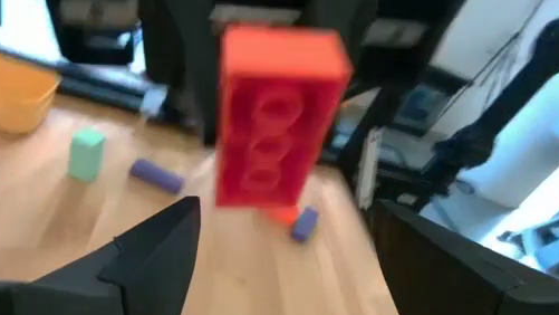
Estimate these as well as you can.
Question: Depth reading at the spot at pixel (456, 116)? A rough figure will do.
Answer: About 3.80 m.

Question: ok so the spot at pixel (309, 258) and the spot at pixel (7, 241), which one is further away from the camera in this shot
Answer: The spot at pixel (309, 258).

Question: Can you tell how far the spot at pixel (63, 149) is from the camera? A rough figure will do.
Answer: About 0.49 m.

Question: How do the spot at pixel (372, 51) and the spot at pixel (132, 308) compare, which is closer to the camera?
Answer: The spot at pixel (132, 308).

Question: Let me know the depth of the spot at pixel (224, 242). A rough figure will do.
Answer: About 0.48 m.

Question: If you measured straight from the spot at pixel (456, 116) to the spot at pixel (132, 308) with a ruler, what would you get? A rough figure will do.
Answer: About 4.18 m.

